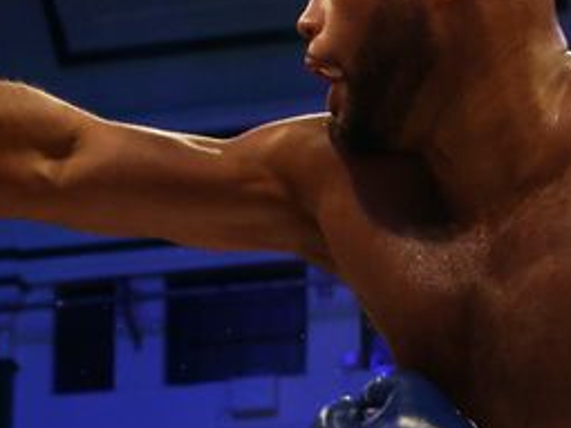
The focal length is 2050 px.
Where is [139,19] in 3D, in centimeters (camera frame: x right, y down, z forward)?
(-57, -76, 804)

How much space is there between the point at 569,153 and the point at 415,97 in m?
0.17

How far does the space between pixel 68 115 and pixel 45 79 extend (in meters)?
6.01

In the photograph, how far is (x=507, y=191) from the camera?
2113mm

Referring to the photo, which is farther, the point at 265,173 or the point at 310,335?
the point at 310,335

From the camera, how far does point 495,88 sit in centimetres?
213

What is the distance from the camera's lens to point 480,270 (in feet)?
6.83

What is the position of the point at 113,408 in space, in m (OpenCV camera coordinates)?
(-0.66, 0.75, 7.87)

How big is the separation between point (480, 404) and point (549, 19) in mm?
430

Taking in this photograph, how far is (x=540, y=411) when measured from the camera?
2006 mm

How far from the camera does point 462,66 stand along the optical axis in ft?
7.00

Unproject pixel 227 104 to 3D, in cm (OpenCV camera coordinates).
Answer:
(-23, -43, 800)

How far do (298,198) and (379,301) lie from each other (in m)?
0.17

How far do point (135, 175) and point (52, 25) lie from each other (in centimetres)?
598

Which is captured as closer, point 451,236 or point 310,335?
point 451,236

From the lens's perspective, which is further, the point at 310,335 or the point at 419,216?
the point at 310,335

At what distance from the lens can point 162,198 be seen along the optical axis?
2.19 metres

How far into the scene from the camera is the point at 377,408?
200 cm

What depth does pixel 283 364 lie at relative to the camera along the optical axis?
7698 millimetres

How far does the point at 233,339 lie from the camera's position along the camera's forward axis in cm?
783

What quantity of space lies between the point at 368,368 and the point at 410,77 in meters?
5.33
